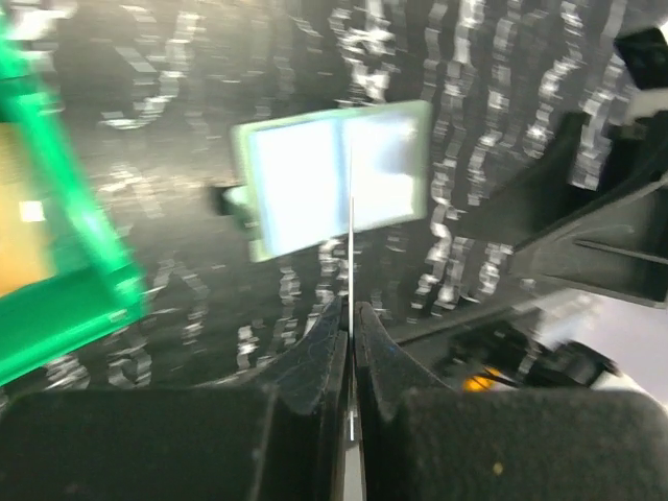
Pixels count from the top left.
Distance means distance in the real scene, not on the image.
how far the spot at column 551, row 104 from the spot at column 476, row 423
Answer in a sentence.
The Euclidean distance from the spot at column 551, row 104 to the spot at column 476, row 423 measures 55.0 centimeters.

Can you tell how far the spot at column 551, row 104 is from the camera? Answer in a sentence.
Along the camera's viewing axis, the spot at column 551, row 104 is 49.5 centimeters out.

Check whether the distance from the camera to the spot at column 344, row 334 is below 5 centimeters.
No

